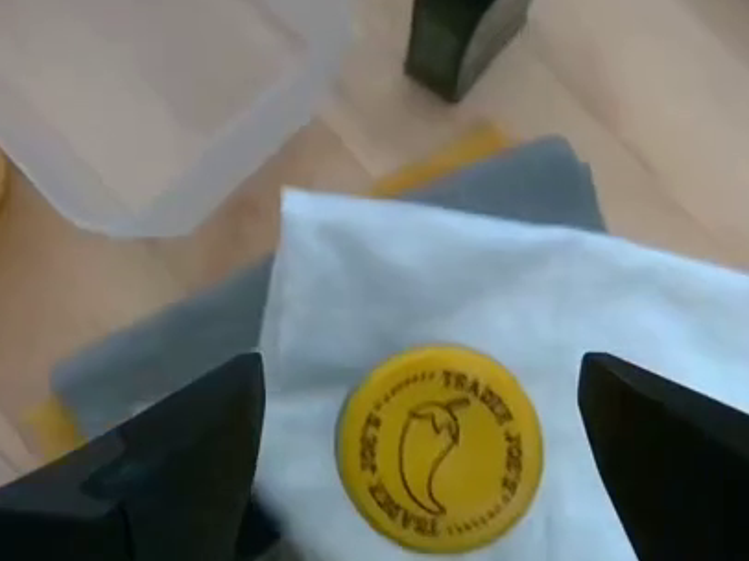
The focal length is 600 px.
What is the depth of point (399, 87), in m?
0.272
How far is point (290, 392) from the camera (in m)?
0.238
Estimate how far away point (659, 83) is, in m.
0.271
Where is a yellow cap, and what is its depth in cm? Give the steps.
Pixel: (441, 447)
Edge pixels: (338, 450), (543, 450)
Size in pixels = 543 - 338 = 205 px
Actual size ~ 4.4 cm
Depth = focal length * actual size / size in pixels = 600 * 4.4 / 205 = 12.9 cm
